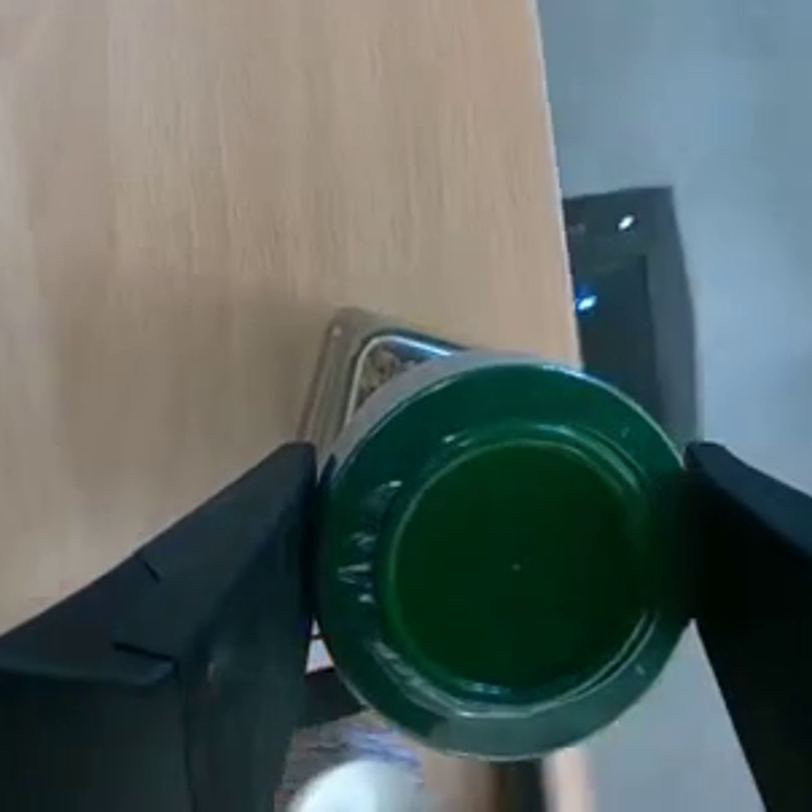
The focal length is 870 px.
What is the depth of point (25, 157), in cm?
17.8
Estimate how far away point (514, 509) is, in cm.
9.3
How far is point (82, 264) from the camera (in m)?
0.183
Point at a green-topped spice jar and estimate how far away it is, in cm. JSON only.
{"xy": [501, 549], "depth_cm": 9.4}
